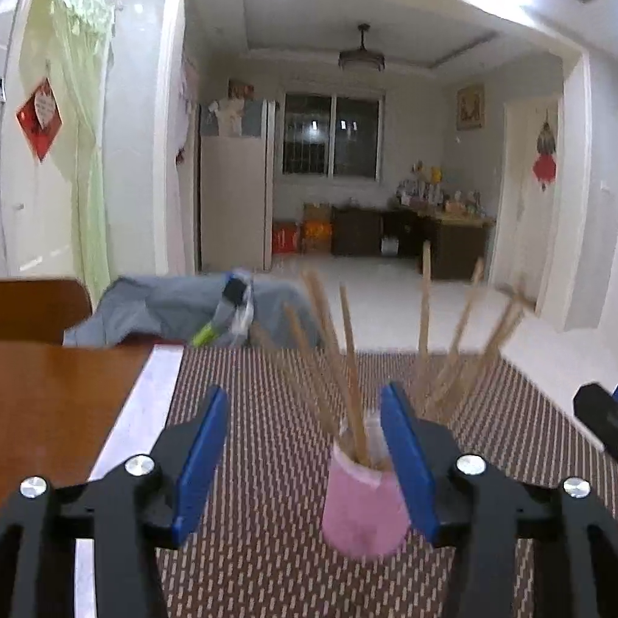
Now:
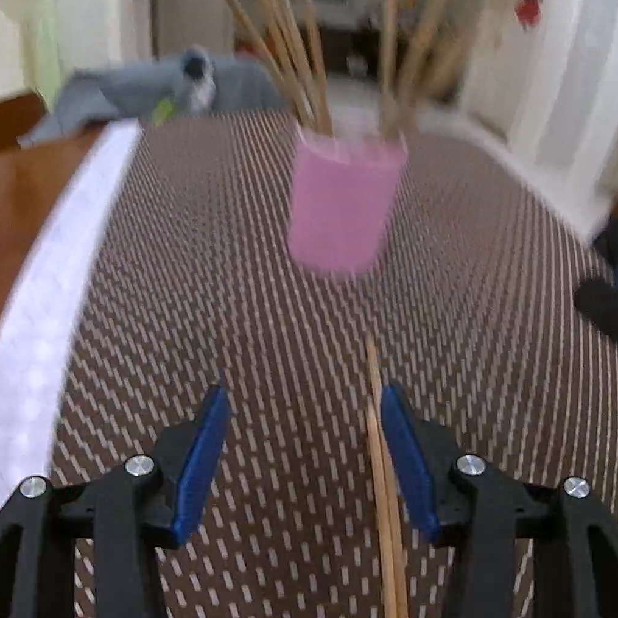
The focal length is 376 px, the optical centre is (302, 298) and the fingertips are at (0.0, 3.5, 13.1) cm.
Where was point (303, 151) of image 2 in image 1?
[339, 469]
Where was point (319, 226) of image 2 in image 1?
[349, 524]
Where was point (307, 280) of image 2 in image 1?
[339, 560]
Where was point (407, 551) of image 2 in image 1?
out of view
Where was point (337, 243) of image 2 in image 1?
[365, 540]
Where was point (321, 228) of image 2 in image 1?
[351, 526]
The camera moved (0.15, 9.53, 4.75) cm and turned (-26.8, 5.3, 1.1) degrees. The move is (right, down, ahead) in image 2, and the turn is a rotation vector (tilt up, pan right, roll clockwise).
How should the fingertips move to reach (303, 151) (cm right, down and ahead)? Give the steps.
Same point in image 1: (339, 469)
Lens distortion: too large to triangulate
Depth ≈ 23.4 cm
Right of the camera ≈ 0.1 cm
Down from the camera ≈ -9.7 cm
Offset = (right, down, depth) - fingertips = (0.1, -9.7, 23.4) - (0.0, 3.5, 13.1) = (0.1, -13.2, 10.3) cm
Would the fingertips close on that exact spot? no
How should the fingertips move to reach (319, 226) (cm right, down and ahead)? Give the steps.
Same point in image 1: (349, 524)
Lens distortion: too large to triangulate
Depth ≈ 26.1 cm
Right of the camera = (x - centre x) * depth / focal length = (319 - 302) * 26.1 / 376 = 1.2 cm
Down from the camera = (y - centre y) * depth / focal length = (226 - 298) * 26.1 / 376 = -5.0 cm
Offset = (right, down, depth) - fingertips = (1.2, -5.0, 26.1) - (0.0, 3.5, 13.1) = (1.2, -8.5, 13.0) cm
Would the fingertips close on that exact spot? no
